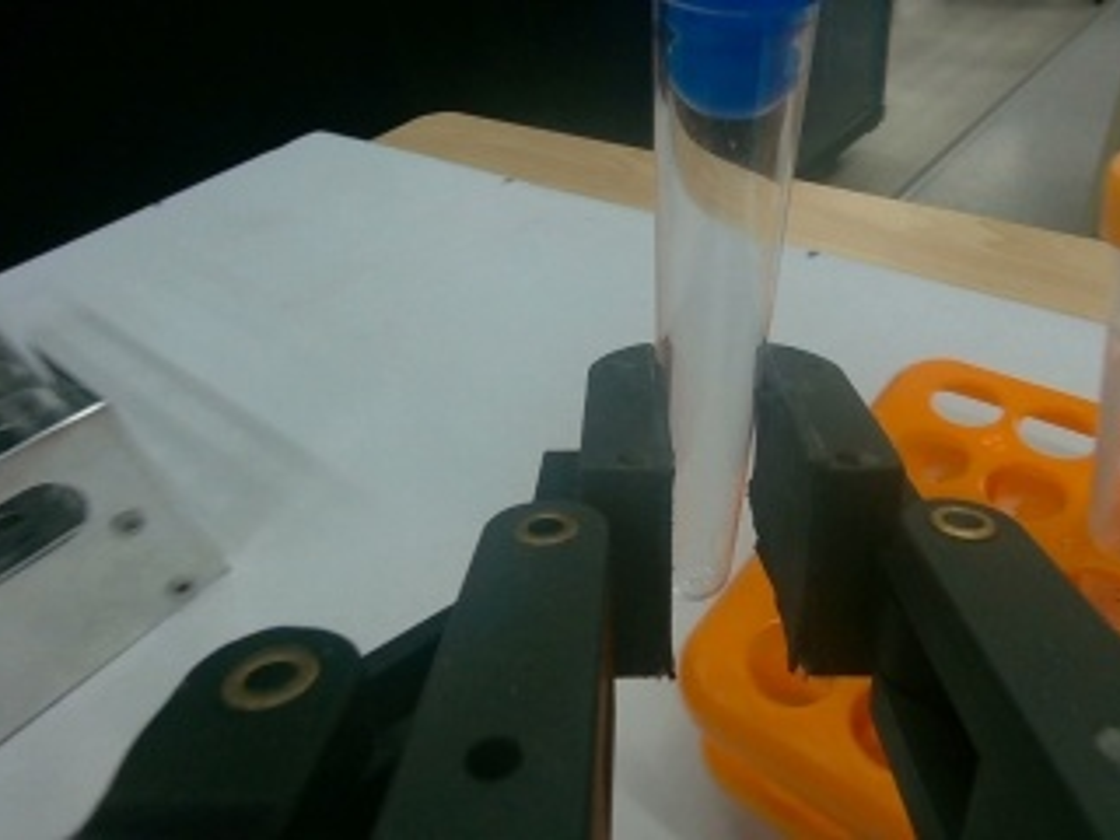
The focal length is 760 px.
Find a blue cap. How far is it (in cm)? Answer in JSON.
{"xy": [733, 61], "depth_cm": 6.3}
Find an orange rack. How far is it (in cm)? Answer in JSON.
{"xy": [796, 726], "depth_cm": 14.1}
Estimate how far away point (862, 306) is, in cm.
32.0
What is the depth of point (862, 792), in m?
0.132
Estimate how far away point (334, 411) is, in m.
0.306
